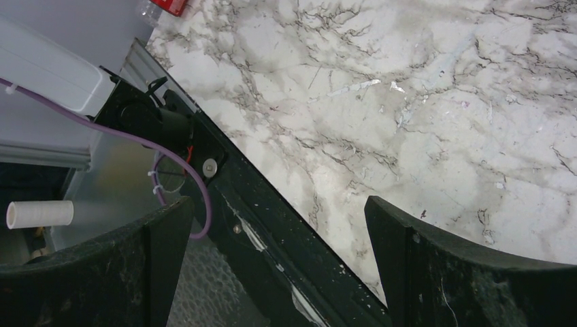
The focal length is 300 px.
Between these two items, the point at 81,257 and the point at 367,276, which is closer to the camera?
the point at 81,257

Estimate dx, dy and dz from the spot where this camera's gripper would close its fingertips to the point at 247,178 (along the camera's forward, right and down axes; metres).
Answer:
(0.252, -0.052, 0.000)

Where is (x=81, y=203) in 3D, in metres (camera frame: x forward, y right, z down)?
(0.675, -0.483, 0.087)

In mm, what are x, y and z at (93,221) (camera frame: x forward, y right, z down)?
(631, -426, 121)

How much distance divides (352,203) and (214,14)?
0.379 m

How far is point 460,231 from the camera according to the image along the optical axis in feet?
0.841

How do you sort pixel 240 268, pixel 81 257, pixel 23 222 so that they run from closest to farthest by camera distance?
1. pixel 81 257
2. pixel 240 268
3. pixel 23 222

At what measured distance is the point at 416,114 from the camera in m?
0.287

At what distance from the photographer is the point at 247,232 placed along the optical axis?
38.8cm

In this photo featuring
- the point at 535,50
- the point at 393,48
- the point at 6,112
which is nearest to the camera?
the point at 535,50

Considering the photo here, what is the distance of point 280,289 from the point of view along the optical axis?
0.350m

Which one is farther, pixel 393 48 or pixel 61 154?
pixel 61 154

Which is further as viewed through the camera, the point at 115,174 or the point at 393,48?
the point at 115,174

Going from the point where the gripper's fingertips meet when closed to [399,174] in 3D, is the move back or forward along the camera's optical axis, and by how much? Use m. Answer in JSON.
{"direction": "forward", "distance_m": 0.141}

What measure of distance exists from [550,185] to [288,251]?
0.839 feet

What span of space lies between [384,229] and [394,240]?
0.035 feet

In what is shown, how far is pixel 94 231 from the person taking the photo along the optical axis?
624 mm

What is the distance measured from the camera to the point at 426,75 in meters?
0.285

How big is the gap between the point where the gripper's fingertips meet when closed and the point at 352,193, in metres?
0.182

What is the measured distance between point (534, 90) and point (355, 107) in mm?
154

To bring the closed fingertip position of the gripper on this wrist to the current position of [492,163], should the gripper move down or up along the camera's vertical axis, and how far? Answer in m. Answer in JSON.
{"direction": "up", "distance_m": 0.020}

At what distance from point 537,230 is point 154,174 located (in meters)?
0.519

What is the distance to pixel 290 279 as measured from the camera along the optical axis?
345mm

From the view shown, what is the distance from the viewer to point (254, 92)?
0.409m

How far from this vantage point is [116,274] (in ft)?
0.276

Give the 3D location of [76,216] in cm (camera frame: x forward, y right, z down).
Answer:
(68.2, -50.1, 12.0)

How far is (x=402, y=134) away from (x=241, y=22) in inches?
11.69
